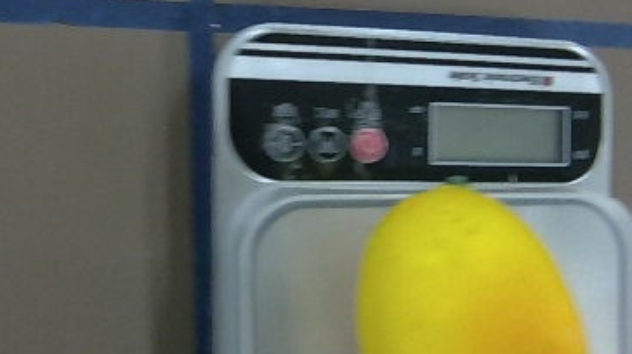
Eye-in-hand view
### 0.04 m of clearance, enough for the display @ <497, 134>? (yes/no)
Yes

